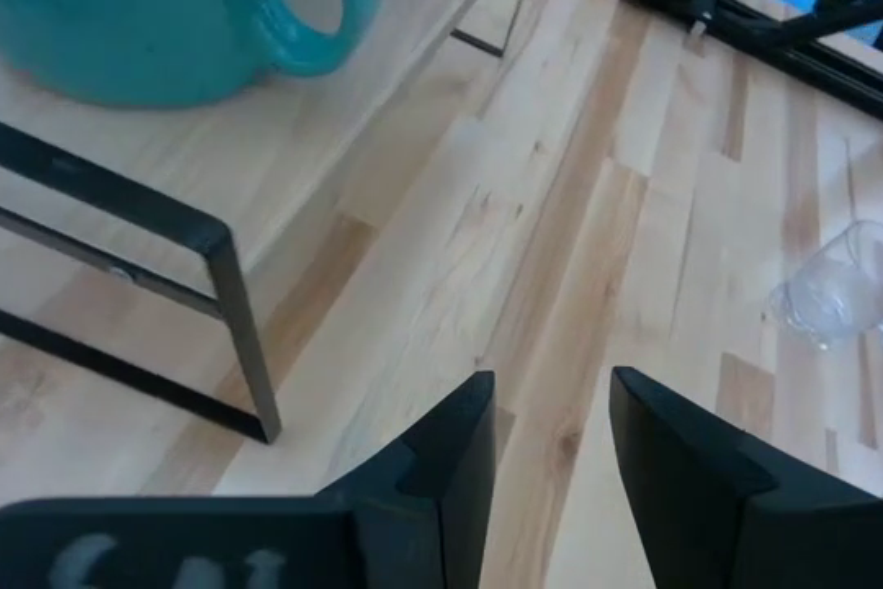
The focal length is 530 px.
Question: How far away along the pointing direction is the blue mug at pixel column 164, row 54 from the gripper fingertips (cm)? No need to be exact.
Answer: 9 centimeters.

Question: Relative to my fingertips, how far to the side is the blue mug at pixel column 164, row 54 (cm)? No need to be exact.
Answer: 12 centimeters to the left.

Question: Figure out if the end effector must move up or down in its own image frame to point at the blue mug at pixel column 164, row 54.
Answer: Up.

